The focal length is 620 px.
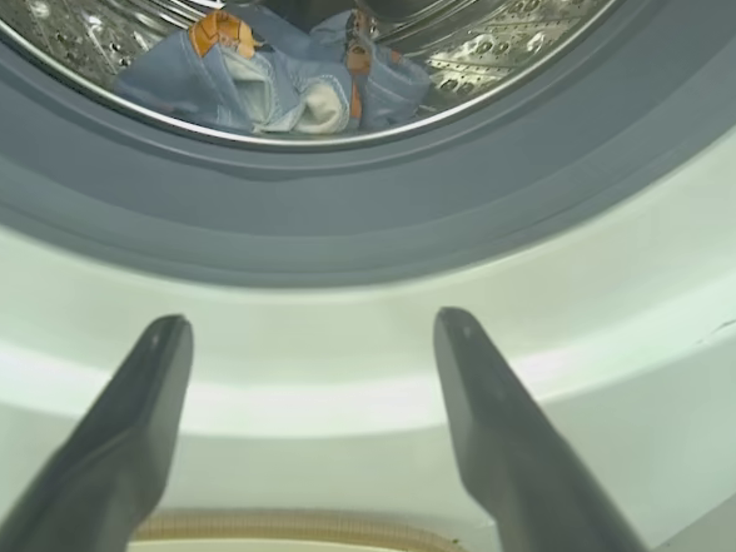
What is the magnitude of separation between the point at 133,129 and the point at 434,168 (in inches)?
4.27

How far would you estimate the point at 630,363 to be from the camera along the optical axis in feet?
0.869

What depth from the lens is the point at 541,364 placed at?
10.64 inches

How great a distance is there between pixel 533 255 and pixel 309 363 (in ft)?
0.336

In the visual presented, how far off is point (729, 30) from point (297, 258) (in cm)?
15.0

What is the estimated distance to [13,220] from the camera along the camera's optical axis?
0.191 metres

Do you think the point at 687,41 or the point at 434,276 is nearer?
the point at 687,41

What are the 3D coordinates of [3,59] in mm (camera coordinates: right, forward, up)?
(-119, 191, 70)

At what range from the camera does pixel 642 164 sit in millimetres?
206

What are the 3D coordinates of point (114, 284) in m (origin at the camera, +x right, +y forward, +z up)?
(-0.092, 0.221, -0.004)

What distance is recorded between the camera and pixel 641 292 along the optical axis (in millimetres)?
249

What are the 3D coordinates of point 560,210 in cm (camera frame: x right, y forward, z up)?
(6.6, 21.9, 2.2)

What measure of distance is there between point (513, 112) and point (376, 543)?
23.9cm

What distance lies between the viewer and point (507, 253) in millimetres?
233

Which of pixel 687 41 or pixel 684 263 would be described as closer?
pixel 687 41

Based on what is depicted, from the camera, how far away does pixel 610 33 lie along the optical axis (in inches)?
8.00

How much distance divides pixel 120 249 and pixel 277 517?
0.189 meters

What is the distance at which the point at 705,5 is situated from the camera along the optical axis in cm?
18.0

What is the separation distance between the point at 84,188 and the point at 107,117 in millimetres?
33

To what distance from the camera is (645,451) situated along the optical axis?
0.328 meters
